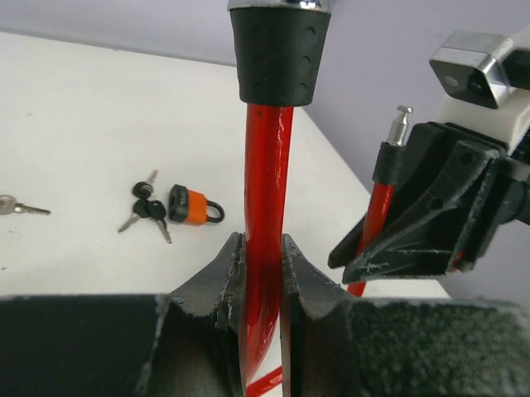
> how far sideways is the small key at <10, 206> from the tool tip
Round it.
left 24 cm
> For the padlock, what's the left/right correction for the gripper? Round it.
left 9 cm
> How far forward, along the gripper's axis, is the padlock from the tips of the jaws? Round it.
16 cm
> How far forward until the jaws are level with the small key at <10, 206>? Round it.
10 cm
